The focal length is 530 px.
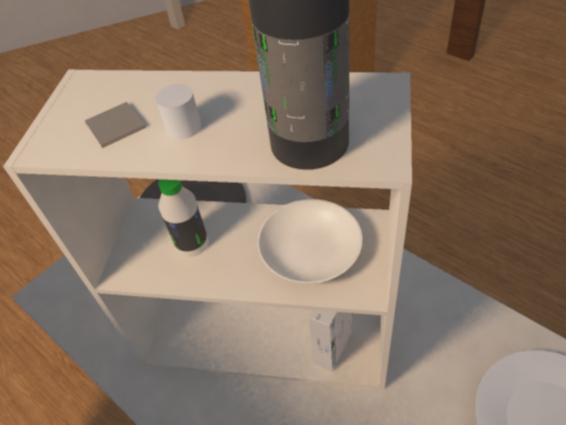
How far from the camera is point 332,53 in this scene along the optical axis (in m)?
0.465

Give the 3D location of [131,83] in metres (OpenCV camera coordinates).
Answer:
(-0.198, -0.168, 0.695)

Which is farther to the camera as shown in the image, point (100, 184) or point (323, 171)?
point (100, 184)

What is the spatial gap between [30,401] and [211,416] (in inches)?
43.32

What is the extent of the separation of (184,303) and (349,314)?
1.161ft

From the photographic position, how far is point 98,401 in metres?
1.725

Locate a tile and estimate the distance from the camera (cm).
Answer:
[114, 124], 63.5 cm

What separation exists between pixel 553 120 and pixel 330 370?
6.386 feet

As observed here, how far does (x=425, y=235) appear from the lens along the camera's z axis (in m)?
2.031

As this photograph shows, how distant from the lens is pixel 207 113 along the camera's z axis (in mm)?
641

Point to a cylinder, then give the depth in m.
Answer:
(178, 111), 0.584 m

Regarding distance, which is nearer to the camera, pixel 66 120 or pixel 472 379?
pixel 66 120

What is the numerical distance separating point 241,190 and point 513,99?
1.773 meters

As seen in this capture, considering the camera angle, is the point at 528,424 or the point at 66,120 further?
the point at 528,424

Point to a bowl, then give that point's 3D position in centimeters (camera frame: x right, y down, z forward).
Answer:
(309, 241), at (4.1, 4.5, 82.6)

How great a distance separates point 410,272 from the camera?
3.596 feet

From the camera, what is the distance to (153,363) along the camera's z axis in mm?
1009

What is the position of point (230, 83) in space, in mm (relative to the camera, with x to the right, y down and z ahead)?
(-67, -164, 675)

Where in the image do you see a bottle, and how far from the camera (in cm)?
[182,218], 76.3 cm

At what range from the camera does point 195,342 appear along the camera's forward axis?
102.8cm

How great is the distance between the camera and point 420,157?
230.5 cm
